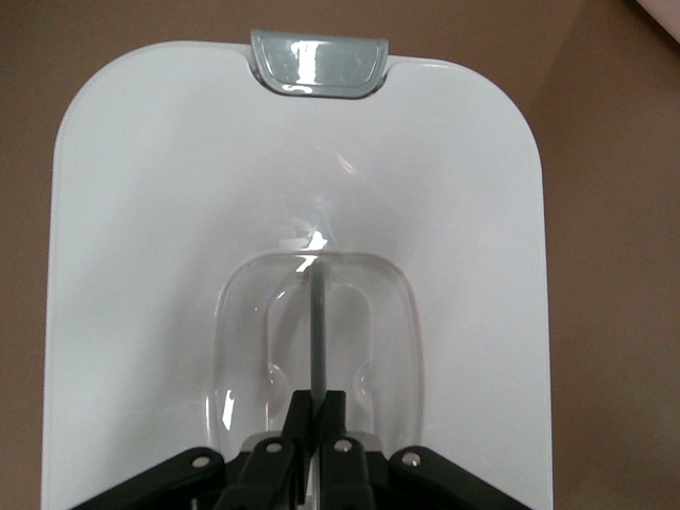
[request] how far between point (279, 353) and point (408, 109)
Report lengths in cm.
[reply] 13.5 cm
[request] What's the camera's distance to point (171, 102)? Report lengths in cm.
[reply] 18.9 cm
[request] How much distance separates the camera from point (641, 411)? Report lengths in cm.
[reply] 42.9 cm
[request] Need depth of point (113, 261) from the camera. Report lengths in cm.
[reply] 18.1 cm
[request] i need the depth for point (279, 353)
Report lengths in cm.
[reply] 19.9 cm
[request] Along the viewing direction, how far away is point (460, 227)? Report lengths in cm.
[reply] 20.7 cm
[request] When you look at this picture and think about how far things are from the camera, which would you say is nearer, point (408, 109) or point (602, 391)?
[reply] Point (408, 109)
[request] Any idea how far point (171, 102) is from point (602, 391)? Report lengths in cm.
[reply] 45.7 cm
